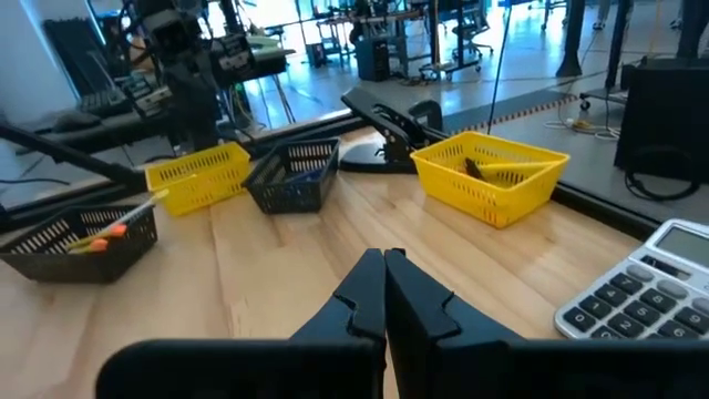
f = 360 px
* **point x=585, y=100 depth estimate:** 2.98 m.
* **measured distance point x=61, y=19 to point x=585, y=100:** 5.73 m.
* **point x=61, y=19 distance from lens:** 4.26 m.
